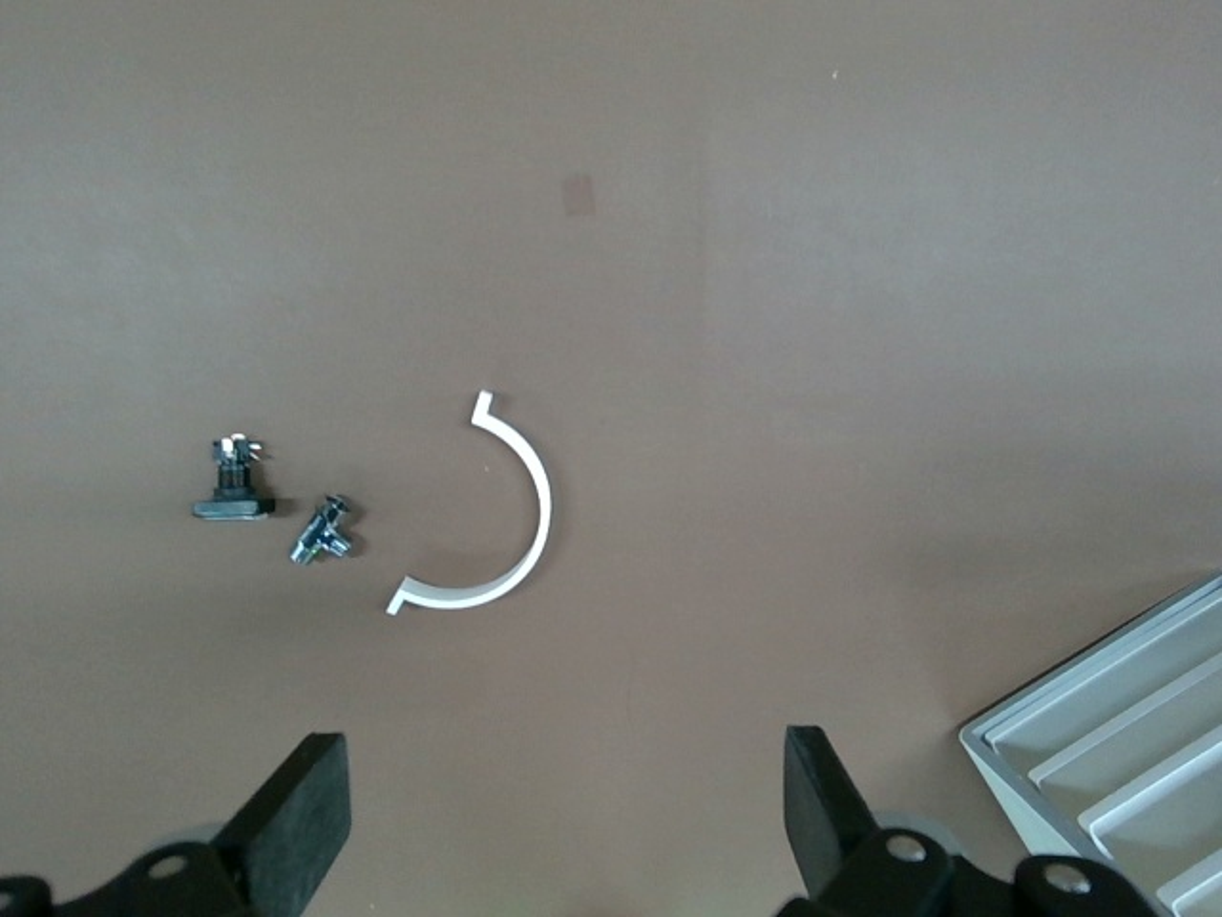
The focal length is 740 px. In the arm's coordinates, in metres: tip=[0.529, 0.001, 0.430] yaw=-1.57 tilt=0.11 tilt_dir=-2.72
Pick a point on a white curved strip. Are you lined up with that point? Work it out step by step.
White curved strip: at (543, 507)
Spot straight below the gripper: (579, 442)
Gap right in the picture ≈ -0.030 m
Gap up in the picture ≈ -0.051 m
Picture right, in the arm's axes = (cos(yaw), sin(yaw)) = (cos(-1.57), sin(-1.57)) = (0.001, -1.000)
Picture up, in the arm's axes = (-sin(yaw), cos(yaw)) = (1.000, 0.001)
Move = gap right · picture right + gap up · picture up = -0.030 · (0.001, -1.000) + (-0.051) · (1.000, 0.001) = (-0.051, 0.030) m
Target = tip + move = (0.529, 0.001) + (-0.051, 0.030) = (0.478, 0.031) m
Length of the move = √((-0.051)² + 0.030²) = 0.059 m
Lined up (within 0.02 m)? 0.059 ≥ 0.02, so no
